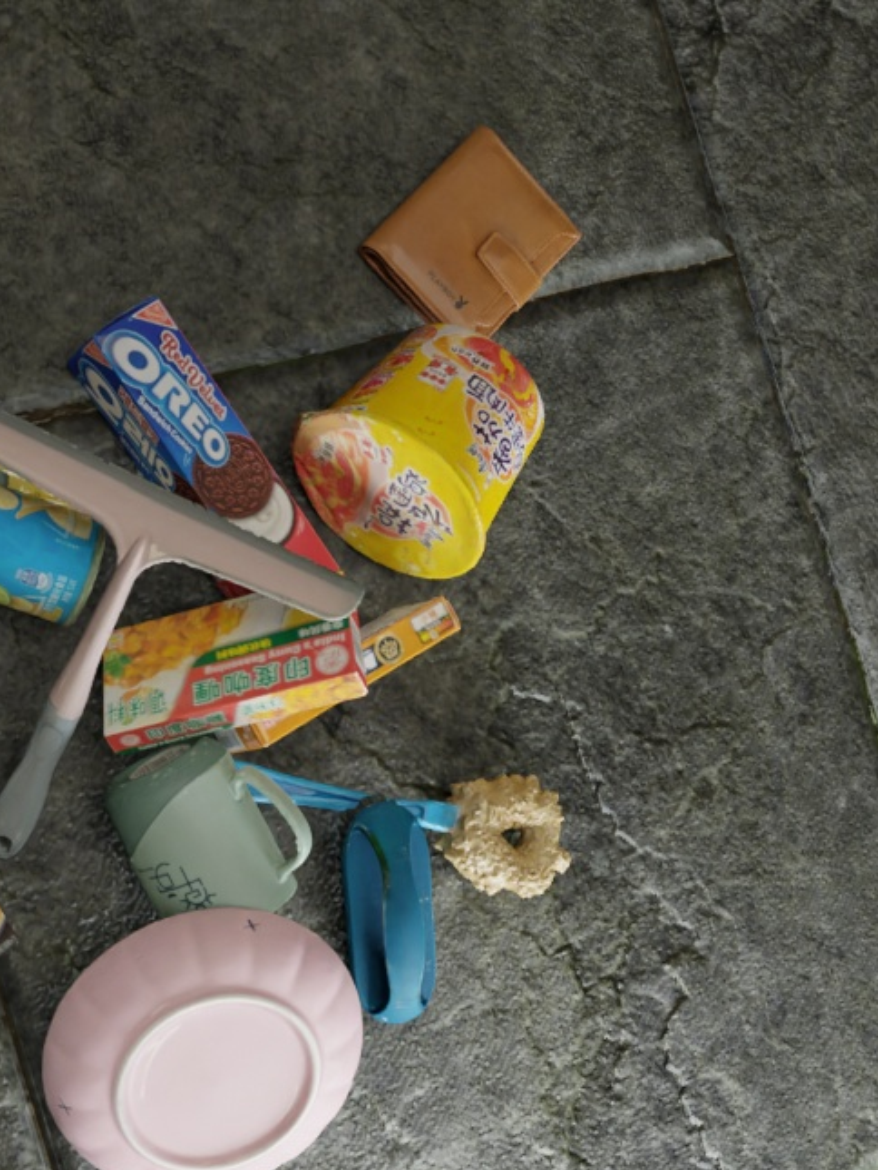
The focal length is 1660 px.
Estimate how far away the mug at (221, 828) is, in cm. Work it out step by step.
Opposite edges: (114, 826), (310, 826)
Real size across the line of sight ≈ 11.5 cm
Size in the image = 310 − 114 = 196 px
Distance from the camera = focal length × real size ÷ size in the image = 1660 × 11.5 ÷ 196 = 97.4 cm
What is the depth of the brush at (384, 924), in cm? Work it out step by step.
Opposite edges: (384, 799), (398, 1024)
Real size across the line of sight ≈ 13.8 cm
Size in the image = √((398 − 384)² + (1024 − 799)²) = 225 px
Distance from the camera = focal length × real size ÷ size in the image = 1660 × 13.8 ÷ 225 = 101.8 cm
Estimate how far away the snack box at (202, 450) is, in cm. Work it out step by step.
Opposite edges: (149, 299), (333, 571)
Real size across the line of sight ≈ 20.5 cm
Size in the image = √((333 − 149)² + (571 − 299)²) = 328 px
Distance from the camera = focal length × real size ÷ size in the image = 1660 × 20.5 ÷ 328 = 103.8 cm
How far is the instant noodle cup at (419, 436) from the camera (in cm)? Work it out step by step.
Opposite edges: (470, 329), (359, 552)
Real size across the line of sight ≈ 15.8 cm
Size in the image = √((470 − 359)² + (552 − 329)²) = 249 px
Distance from the camera = focal length × real size ÷ size in the image = 1660 × 15.8 ÷ 249 = 105.3 cm
